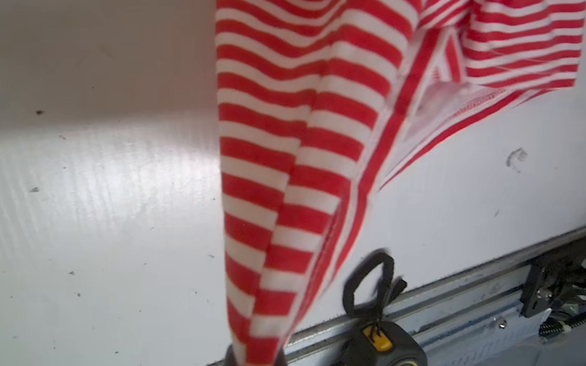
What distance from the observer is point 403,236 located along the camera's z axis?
269 mm

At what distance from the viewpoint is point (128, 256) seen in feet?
0.576

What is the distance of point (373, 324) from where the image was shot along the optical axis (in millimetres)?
277

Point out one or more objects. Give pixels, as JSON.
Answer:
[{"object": "cloth", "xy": [276, 139]}]

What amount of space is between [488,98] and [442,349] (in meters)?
0.234

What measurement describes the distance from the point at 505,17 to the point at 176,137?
0.562ft

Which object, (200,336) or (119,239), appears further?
(200,336)

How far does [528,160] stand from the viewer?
30.1 cm

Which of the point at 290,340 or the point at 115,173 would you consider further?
the point at 290,340

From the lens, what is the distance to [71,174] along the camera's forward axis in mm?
146

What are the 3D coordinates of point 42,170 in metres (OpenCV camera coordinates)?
(-0.111, -0.005, 0.140)

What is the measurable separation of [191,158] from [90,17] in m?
0.073

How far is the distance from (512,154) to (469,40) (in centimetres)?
13.5

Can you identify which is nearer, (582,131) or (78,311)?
(78,311)

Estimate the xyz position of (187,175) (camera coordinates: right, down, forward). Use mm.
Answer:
(-55, -4, 172)

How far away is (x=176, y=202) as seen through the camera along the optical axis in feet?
0.577

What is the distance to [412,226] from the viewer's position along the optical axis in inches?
10.59

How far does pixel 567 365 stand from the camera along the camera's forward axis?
54.4cm
